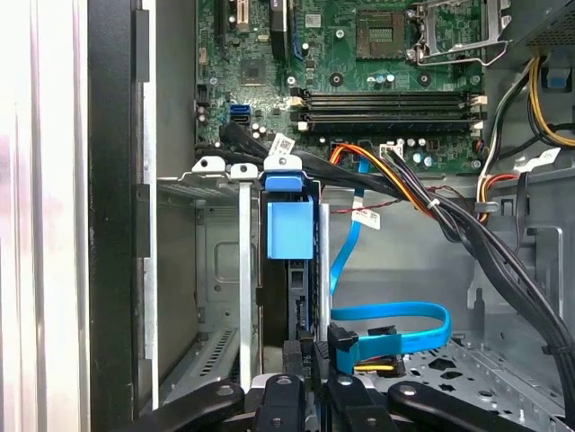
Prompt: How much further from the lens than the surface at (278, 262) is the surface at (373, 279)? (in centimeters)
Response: 15.3

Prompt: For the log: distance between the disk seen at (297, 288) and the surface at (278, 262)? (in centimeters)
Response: 1.5

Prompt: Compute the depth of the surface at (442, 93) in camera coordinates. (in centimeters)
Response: 29.5

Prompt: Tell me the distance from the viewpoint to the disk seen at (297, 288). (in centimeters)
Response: 16.9

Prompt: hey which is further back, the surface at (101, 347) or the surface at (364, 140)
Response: surface at (364, 140)

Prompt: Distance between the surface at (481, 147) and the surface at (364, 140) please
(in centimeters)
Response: 9.9

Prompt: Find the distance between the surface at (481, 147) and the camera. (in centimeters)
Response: 29.6

